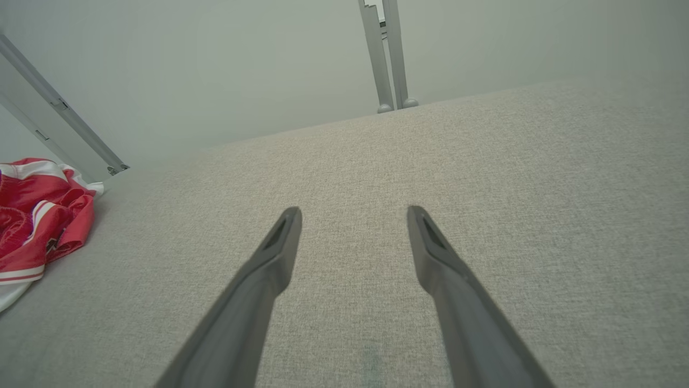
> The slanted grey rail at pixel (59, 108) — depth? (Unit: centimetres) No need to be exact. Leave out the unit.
82
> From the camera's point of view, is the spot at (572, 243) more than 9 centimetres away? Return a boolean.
true
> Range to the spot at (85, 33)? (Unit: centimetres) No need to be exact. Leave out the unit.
67
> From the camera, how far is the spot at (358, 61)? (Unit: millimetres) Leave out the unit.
660
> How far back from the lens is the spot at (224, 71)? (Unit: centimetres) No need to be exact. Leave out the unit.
71
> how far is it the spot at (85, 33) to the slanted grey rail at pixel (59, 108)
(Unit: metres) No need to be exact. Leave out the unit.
0.32
